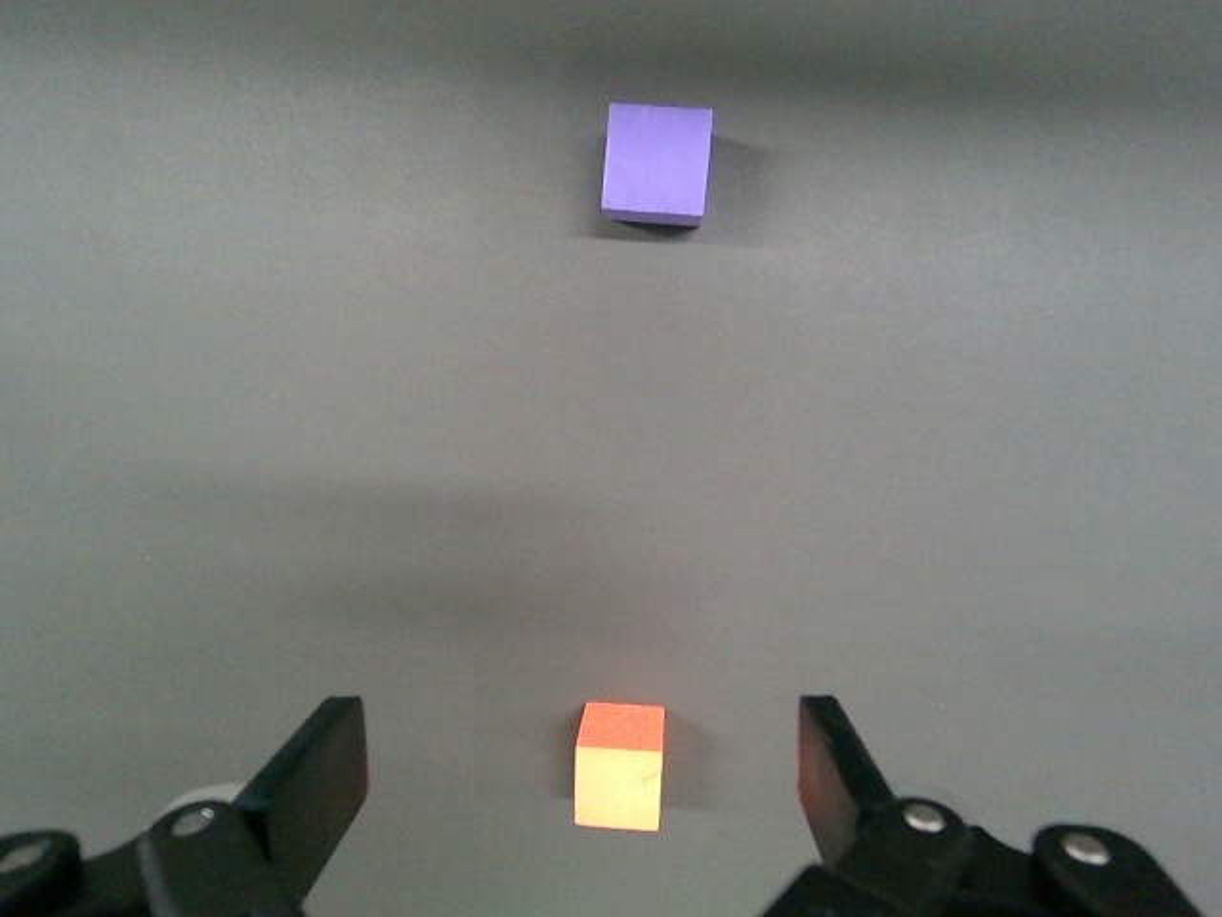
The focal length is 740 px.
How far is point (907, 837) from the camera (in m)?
0.101
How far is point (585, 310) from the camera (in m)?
0.513
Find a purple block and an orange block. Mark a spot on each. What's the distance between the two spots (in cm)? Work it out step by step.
Purple block: pixel (655, 170), depth ≈ 43.8 cm
Orange block: pixel (617, 782), depth ≈ 51.5 cm
Offset across the image ≈ 39.8 cm
Depth offset = 51.5 - 43.8 = 7.7 cm
Straight-line distance = √(offset across the image² + depth offset²) = √(39.8² + 7.7²) = 40.5 cm
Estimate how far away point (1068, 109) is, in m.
0.464
